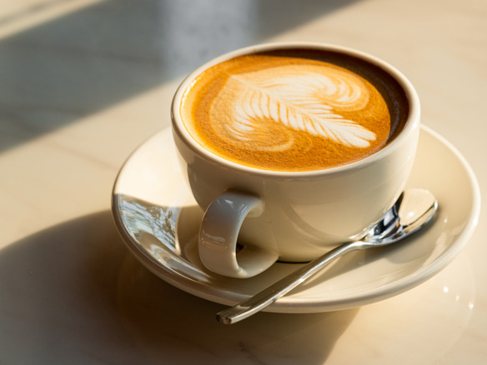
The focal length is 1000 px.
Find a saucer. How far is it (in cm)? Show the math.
Position in the image: (332, 289)
Endpoints: (119, 229), (469, 237)
Size in pixels = √((469 − 119)² + (237 − 229)²) = 350 px
Actual size ≈ 14.4 cm
Depth = focal length × actual size ÷ size in pixels = 1000 × 14.4 ÷ 350 = 41.1 cm
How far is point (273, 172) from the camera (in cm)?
37.4
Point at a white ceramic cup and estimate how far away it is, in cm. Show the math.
Position in the image: (290, 194)
Endpoints: (202, 221), (415, 149)
Size in pixels = √((415 − 202)² + (221 − 149)²) = 225 px
Actual size ≈ 8.7 cm
Depth = focal length × actual size ÷ size in pixels = 1000 × 8.7 ÷ 225 = 38.7 cm
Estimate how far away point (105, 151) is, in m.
0.497
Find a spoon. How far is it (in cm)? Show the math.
Position in the image: (375, 237)
Endpoints: (220, 322), (435, 198)
Size in pixels = √((435 − 220)² + (322 − 198)²) = 248 px
Actual size ≈ 10.4 cm
Depth = focal length × actual size ÷ size in pixels = 1000 × 10.4 ÷ 248 = 41.9 cm
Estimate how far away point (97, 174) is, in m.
0.480
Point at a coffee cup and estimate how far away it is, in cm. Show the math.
Position in the image: (292, 151)
Endpoints: (200, 206), (407, 81)
Size in pixels = √((407 − 200)² + (206 − 81)²) = 242 px
Actual size ≈ 9.7 cm
Depth = focal length × actual size ÷ size in pixels = 1000 × 9.7 ÷ 242 = 40.1 cm
